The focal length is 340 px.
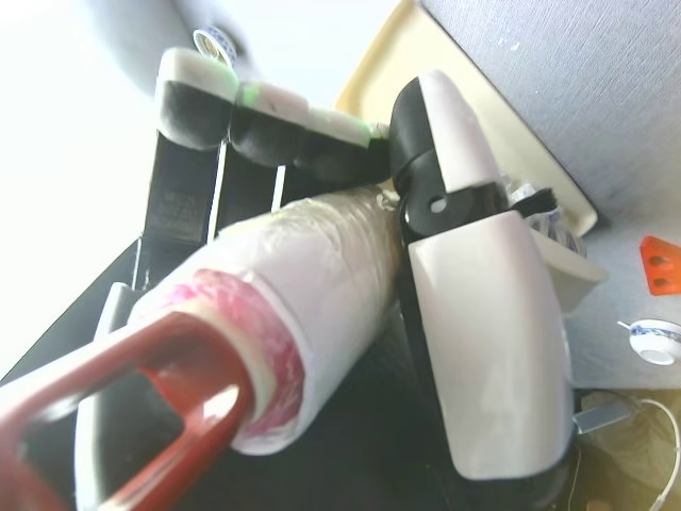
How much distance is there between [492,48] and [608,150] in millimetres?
80

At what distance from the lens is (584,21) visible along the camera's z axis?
129mm

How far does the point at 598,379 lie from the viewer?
0.41 metres

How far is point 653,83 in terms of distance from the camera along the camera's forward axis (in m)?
0.13

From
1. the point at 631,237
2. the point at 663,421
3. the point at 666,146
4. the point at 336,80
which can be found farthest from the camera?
the point at 663,421

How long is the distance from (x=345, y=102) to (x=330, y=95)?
0.02 meters

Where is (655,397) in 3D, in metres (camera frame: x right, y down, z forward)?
(0.370, 0.146, 0.376)

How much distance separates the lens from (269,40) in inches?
10.21

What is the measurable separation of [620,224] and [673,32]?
116 millimetres

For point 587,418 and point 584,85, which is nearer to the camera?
point 584,85

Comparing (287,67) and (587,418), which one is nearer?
(287,67)

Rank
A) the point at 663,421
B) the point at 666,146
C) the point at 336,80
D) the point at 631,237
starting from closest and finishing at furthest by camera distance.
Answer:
the point at 666,146, the point at 631,237, the point at 336,80, the point at 663,421

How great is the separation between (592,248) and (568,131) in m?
0.10

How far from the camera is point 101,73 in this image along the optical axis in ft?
0.89

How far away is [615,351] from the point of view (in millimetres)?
330

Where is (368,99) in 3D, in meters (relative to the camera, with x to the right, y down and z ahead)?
(0.019, -0.129, 0.248)

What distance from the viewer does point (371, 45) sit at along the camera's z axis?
20.5 centimetres

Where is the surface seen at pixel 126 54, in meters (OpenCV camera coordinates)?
(-0.186, -0.189, 0.277)

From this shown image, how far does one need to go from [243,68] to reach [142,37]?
88 millimetres

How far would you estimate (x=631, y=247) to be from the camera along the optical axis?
0.691 ft

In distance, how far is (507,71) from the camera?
16.8cm

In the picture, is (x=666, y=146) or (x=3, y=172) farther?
(x=3, y=172)

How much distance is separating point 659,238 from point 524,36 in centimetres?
14.4
